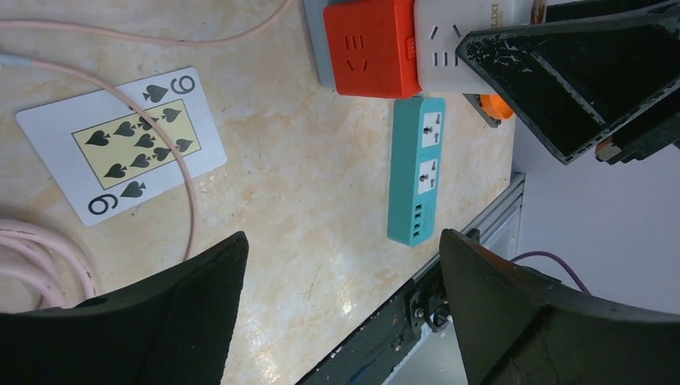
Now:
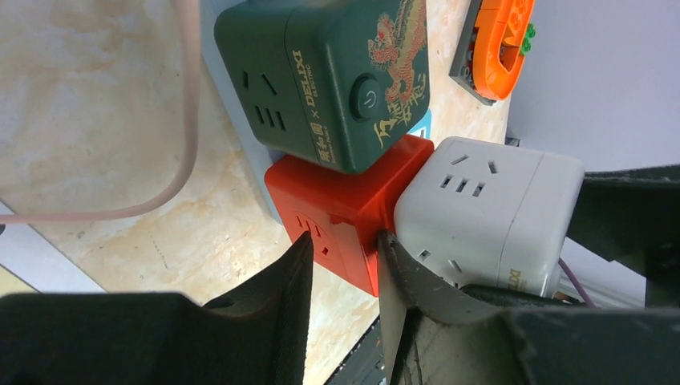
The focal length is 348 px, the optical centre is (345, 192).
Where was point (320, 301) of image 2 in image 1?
[351, 246]
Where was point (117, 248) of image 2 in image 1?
[238, 128]
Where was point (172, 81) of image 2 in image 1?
[286, 32]
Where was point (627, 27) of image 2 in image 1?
hidden
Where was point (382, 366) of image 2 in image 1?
[397, 347]
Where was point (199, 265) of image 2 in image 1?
[278, 166]
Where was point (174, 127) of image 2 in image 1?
[282, 61]
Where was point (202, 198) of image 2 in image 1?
[288, 116]
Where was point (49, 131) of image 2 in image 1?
[225, 40]
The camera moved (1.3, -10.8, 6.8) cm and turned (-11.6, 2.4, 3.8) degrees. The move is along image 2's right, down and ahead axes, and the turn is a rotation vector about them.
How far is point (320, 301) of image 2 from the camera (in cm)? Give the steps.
Same point in image 1: (351, 246)
Lens distortion: small
Without the rotation = (351, 246) rotated by (11.6, -2.4, -3.8) degrees = (338, 175)
Parallax in y = 175 - 301 = -126 px
Pixels from centre = 175 - 192 = -17 px
Depth = (focal length · move down - pixels from centre · move ahead) / parallax = (348 · (-10.8) - (-17) · 6.8) / (-126) = (-3758.4 - (-115.6)) / (-126) = -3642.8 / (-126) = 28.9 cm
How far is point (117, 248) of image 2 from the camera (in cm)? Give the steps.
Same point in image 1: (238, 128)
Lens distortion: small
Without the rotation = (238, 128) rotated by (11.6, -2.4, -3.8) degrees = (208, 58)
Parallax in y = 58 - 248 = -190 px
Pixels from centre = 58 - 192 = -134 px
Depth = (focal length · move down - pixels from centre · move ahead) / parallax = (348 · (-10.8) - (-134) · 6.8) / (-190) = (-3758.4 - (-911.2)) / (-190) = -2847.2 / (-190) = 15.0 cm
